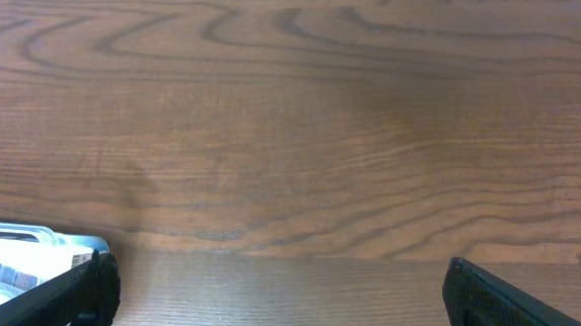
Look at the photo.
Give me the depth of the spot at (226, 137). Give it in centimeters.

36.3 centimeters

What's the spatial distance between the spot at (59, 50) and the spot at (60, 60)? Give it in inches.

0.6 inches

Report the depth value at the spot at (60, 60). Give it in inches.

15.7 inches

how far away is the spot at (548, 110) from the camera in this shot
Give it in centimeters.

34.9 centimeters

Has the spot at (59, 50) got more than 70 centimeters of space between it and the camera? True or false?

False

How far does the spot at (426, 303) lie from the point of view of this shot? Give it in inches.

12.4 inches

